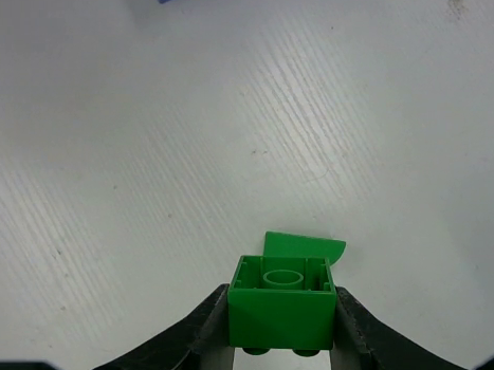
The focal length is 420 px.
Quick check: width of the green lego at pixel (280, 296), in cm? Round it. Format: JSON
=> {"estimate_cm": 3}
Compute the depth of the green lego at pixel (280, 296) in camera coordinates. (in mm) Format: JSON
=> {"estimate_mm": 121}
